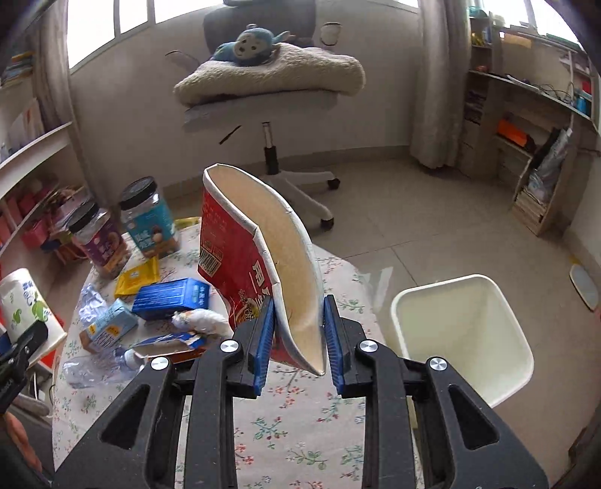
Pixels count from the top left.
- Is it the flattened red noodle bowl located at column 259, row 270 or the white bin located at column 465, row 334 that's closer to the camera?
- the flattened red noodle bowl
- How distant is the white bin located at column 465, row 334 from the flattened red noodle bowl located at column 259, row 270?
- 18 in
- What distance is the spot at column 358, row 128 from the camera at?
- 49 in
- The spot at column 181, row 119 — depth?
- 38 in
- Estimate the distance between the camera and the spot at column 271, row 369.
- 10 in
